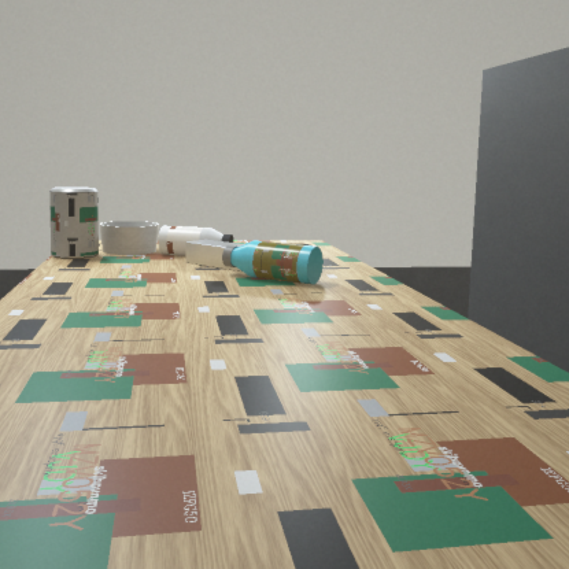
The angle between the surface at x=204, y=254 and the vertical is 0 degrees.
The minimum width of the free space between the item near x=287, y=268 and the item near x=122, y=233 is 21.8 centimetres.
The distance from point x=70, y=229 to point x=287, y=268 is 37.5 centimetres.
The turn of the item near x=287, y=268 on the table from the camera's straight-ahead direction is 63 degrees.
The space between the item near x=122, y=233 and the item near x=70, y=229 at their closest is 1.4 centimetres.
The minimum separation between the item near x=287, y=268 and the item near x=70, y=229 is 25.1 centimetres.
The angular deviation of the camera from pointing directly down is 79 degrees.
